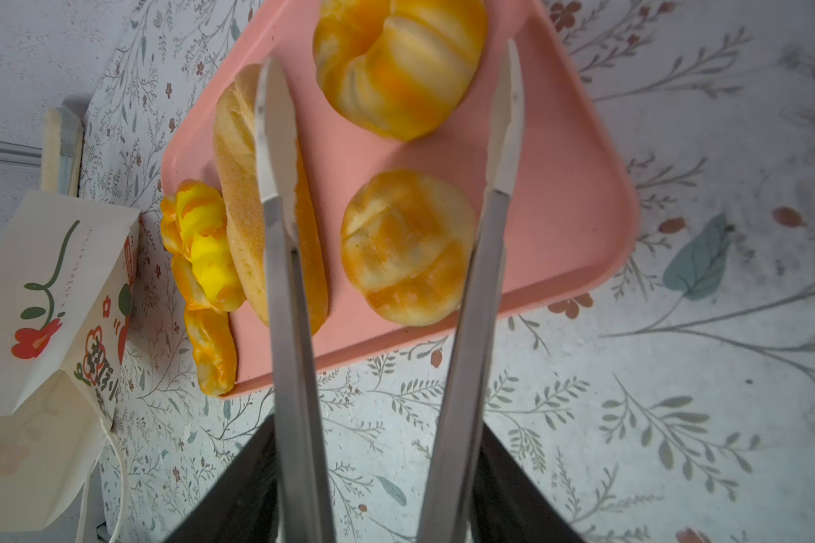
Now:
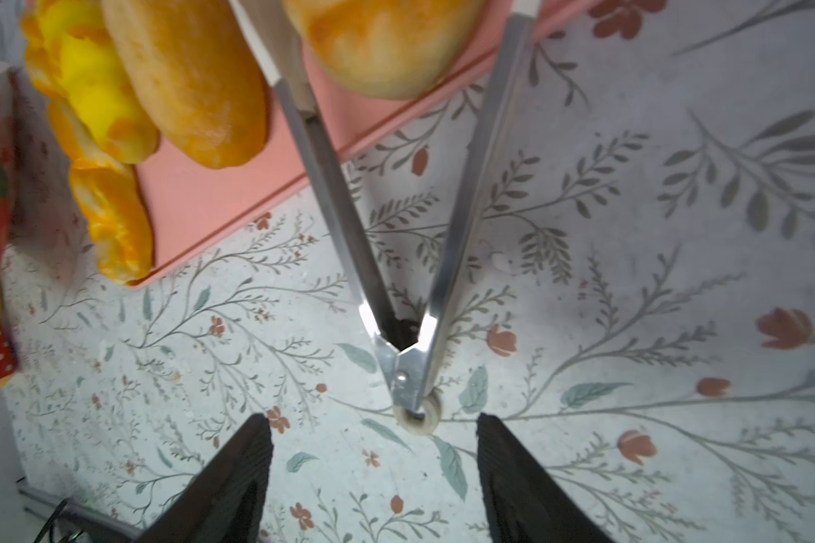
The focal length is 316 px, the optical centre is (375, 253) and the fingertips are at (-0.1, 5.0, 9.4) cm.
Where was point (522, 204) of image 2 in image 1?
[508, 407]
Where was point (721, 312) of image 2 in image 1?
[651, 521]
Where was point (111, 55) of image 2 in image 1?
[224, 244]
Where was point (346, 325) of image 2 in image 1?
[382, 462]
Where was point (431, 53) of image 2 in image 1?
[445, 311]
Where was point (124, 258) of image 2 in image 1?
[217, 379]
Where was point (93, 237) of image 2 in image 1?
[196, 358]
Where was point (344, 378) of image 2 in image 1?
[380, 504]
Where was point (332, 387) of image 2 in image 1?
[371, 509]
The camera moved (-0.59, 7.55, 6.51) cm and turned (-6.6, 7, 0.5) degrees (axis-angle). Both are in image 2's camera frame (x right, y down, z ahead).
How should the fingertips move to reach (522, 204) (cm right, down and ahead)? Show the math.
Match in image 1: (508, 407)
Lens distortion: small, but non-square pixels can throw off triangulation
Depth ≈ 12.3 cm
Right of the camera = (x − centre x) × depth ÷ focal length = (522 − 375) × 12.3 ÷ 316 = 5.7 cm
Down from the camera = (y − centre y) × depth ÷ focal length = (204 − 253) × 12.3 ÷ 316 = -1.9 cm
From the fingertips = (right, down, depth) − fingertips = (5.7, -1.9, 12.3) − (-0.1, 5.0, 9.4) = (5.8, -6.9, 2.9) cm
Is that point where the fingertips would close? no
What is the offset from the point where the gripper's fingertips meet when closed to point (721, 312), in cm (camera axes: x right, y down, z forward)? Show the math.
Match in image 1: (651, 521)
Lens distortion: small
Without the rotation = (651, 521) rotated by (6.6, -7, -0.5) degrees = (573, 443)
Disparity in x = 573 − 721 = -148 px
Pixels from centre = 573 − 375 = 198 px
Depth = (focal length × move right − pixels from centre × move ahead) ÷ disparity = (316 × (-0.59) − 198 × 6.51) ÷ (-148) = (-186.44 − 1288.98) ÷ (-148) = -1475.42 ÷ (-148) = 10.0 cm
Right of the camera = (x − centre x) × depth ÷ focal length = (721 − 375) × 10.0 ÷ 316 = 10.9 cm
Down from the camera = (y − centre y) × depth ÷ focal length = (312 − 253) × 10.0 ÷ 316 = 1.9 cm
From the fingertips = (right, down, depth) − fingertips = (10.9, 1.9, 10.0) − (-0.1, 5.0, 9.4) = (11.0, -3.1, 0.6) cm
Is that point where the fingertips would close? no
